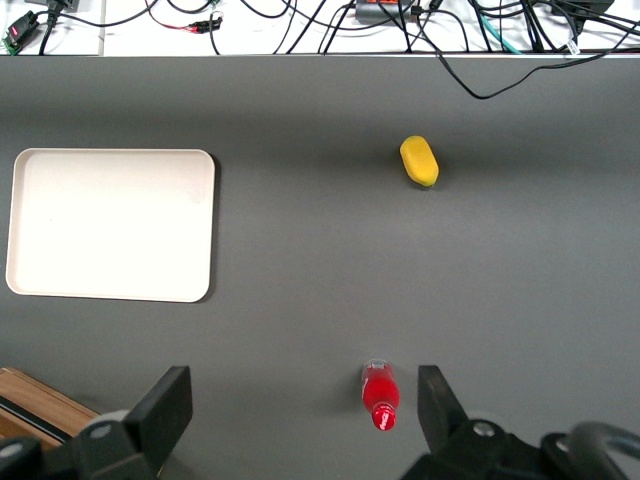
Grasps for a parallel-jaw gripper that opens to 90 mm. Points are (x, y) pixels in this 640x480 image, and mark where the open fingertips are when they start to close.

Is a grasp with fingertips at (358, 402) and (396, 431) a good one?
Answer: Yes

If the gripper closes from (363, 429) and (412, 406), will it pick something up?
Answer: Yes

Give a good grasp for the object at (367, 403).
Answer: [[358, 423], [404, 391]]

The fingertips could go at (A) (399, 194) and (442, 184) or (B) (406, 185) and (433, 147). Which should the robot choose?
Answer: B

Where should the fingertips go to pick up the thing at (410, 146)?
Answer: [[397, 169], [436, 157]]

